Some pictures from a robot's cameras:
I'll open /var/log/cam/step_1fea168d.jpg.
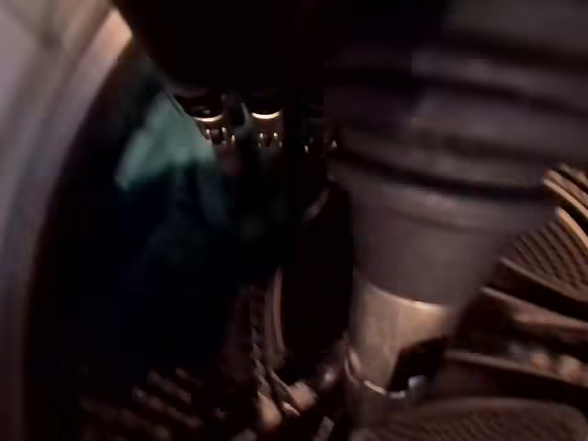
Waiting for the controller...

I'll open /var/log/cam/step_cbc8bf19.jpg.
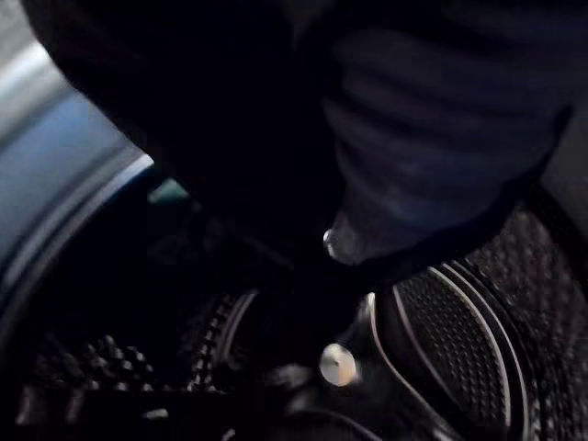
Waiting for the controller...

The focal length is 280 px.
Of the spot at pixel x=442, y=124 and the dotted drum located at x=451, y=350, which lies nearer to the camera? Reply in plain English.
Going with the spot at pixel x=442, y=124.

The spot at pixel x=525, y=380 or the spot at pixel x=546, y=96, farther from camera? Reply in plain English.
the spot at pixel x=525, y=380

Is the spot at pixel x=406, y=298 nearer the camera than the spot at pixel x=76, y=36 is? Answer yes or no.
No.

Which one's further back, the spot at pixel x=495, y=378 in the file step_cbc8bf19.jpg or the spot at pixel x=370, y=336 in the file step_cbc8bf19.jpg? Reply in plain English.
Probably the spot at pixel x=370, y=336 in the file step_cbc8bf19.jpg.

